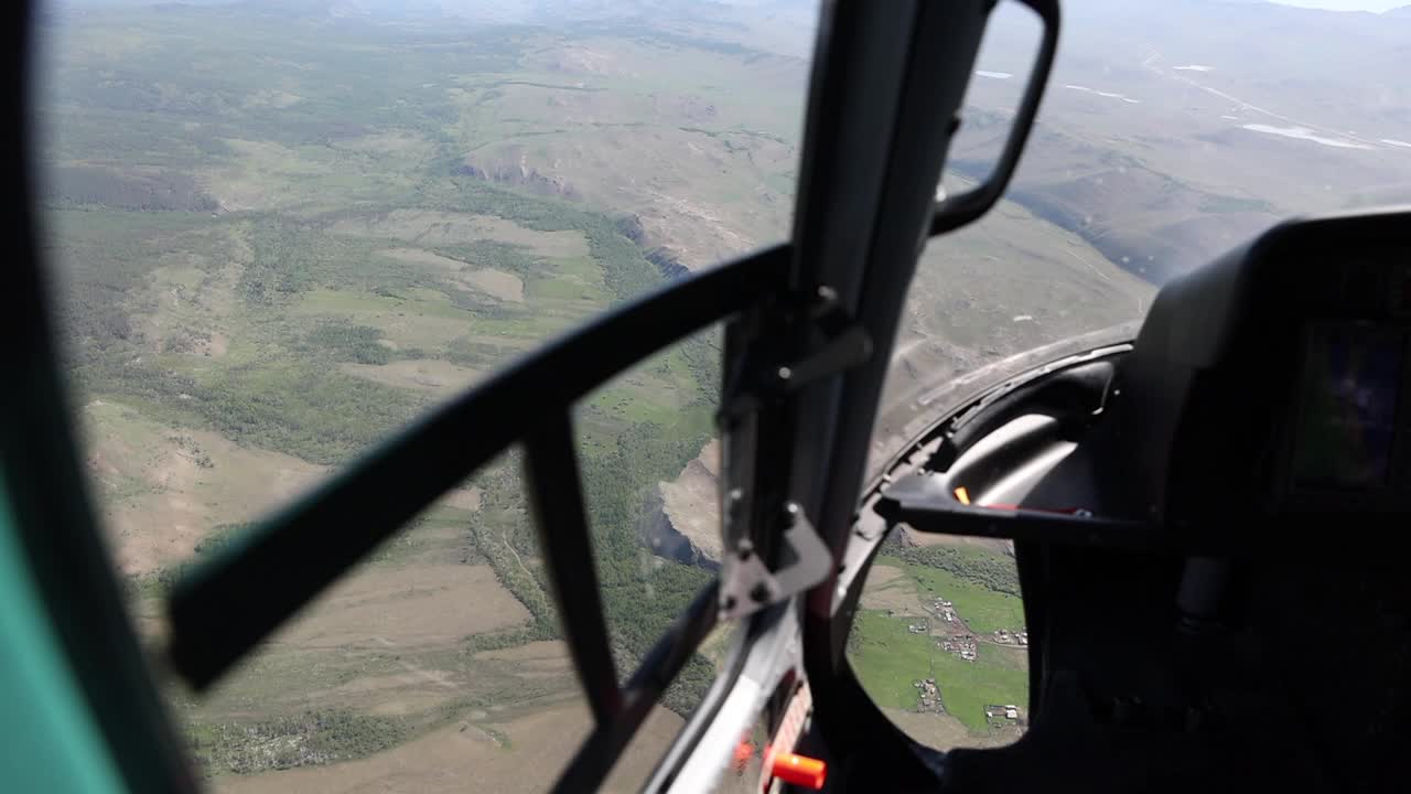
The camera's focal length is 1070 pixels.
Query: I need the length of the metal bracket at (806, 367). Report lengths in centimetres. Return JSON.
Result: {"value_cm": 12.0}
Query: Does the metal latch stretch wider than 8.6 cm? Return JSON.
Result: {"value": false}
Query: Measure the metal latch at (776, 583) to the metal bracket at (806, 367), straight line. Report lengths in centimetres. Return JSON.
Result: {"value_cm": 19.7}
Query: How long do you think the metal latch is? Report lengths in centimetres. Return JSON.
Result: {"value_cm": 9.8}
